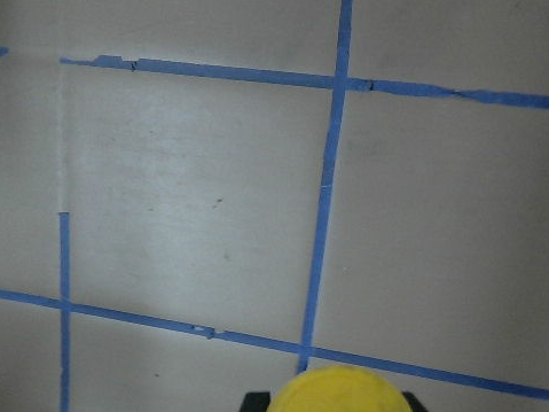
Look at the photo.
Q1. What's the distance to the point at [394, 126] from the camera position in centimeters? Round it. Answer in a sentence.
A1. The camera depth at the point at [394, 126] is 43 cm.

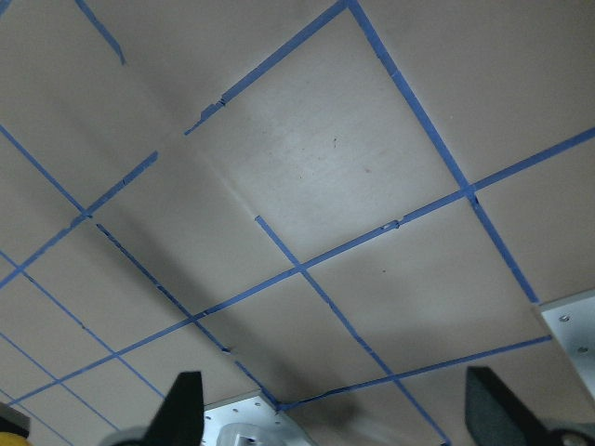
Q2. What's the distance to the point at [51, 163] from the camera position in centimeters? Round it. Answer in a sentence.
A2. The camera depth at the point at [51, 163] is 62 cm.

